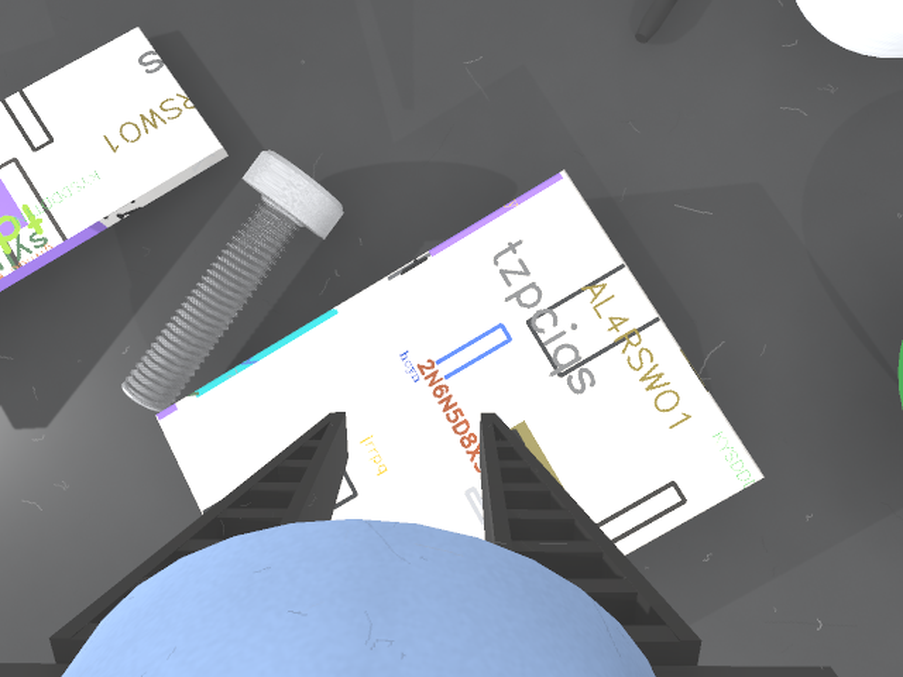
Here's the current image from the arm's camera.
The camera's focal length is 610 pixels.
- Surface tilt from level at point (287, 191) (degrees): 20 degrees
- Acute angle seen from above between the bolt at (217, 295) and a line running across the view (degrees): 54 degrees
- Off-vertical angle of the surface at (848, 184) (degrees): 90 degrees
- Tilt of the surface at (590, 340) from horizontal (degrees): 0 degrees
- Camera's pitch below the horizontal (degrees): 80 degrees
